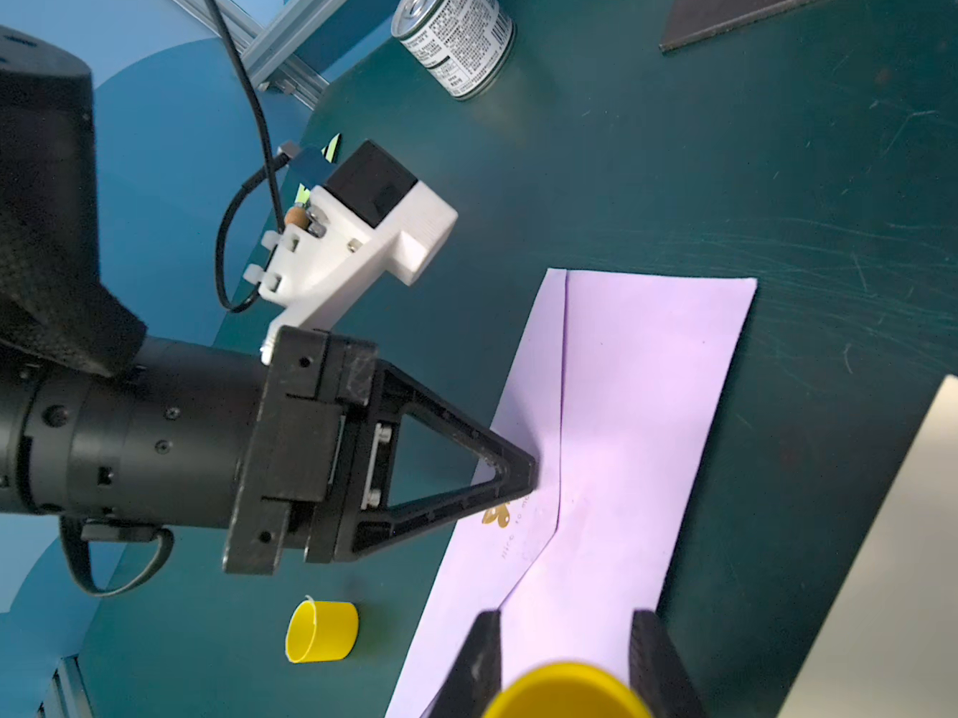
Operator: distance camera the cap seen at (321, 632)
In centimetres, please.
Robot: about 24.4 centimetres
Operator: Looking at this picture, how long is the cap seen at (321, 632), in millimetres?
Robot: about 38 millimetres
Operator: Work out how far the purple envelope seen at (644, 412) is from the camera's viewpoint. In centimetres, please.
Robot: about 19.8 centimetres
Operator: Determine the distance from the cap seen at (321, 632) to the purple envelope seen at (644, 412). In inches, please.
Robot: about 7.7 inches
